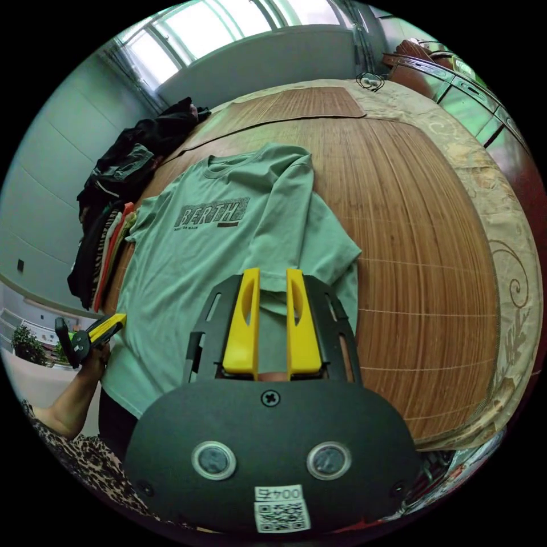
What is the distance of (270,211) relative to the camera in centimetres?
25.6

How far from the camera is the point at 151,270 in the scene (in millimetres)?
326

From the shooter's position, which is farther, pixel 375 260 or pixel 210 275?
pixel 210 275

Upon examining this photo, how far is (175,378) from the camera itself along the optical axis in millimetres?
207

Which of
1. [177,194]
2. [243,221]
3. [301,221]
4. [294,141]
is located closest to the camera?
[301,221]

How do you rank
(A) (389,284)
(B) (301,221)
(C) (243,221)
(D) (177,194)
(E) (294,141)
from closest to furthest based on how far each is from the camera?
(A) (389,284), (B) (301,221), (C) (243,221), (E) (294,141), (D) (177,194)

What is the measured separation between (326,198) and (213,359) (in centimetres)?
27.1

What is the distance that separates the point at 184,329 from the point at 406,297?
33.7 centimetres

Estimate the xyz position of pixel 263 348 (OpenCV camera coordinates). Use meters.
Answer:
(-0.013, 0.096, 0.190)

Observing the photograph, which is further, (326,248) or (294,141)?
(294,141)

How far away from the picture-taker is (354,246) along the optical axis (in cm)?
18.2

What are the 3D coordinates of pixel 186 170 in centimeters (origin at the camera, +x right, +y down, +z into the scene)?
(-29.4, -35.1, 43.1)

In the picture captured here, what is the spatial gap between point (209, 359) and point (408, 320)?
0.21 m

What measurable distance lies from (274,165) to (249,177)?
0.06 meters

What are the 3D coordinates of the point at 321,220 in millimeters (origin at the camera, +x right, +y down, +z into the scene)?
(69, -78, 219)

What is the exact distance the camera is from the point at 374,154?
24.9 centimetres

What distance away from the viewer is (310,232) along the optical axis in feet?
0.72

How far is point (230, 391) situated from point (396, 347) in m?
0.20

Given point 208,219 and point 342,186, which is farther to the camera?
point 208,219

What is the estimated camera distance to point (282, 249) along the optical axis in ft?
0.74

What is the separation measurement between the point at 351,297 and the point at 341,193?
177 mm

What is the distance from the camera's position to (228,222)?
11.20 inches

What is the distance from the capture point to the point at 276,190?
0.26 m
